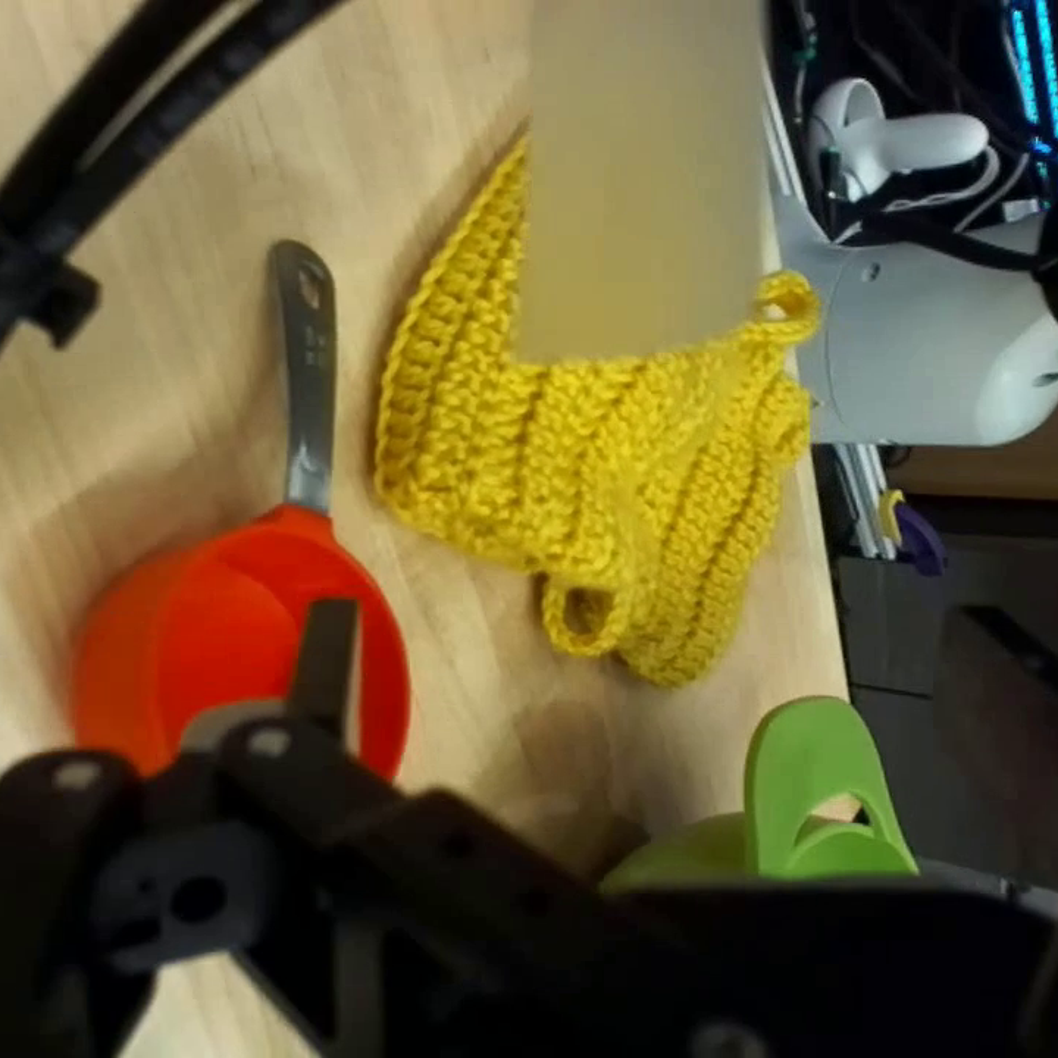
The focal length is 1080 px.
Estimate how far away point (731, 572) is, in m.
0.404
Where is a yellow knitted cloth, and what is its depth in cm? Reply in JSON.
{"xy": [589, 468], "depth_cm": 31.7}
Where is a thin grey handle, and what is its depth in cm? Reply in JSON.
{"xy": [303, 276], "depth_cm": 27.9}
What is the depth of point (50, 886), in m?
0.091
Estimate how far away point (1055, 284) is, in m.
0.508
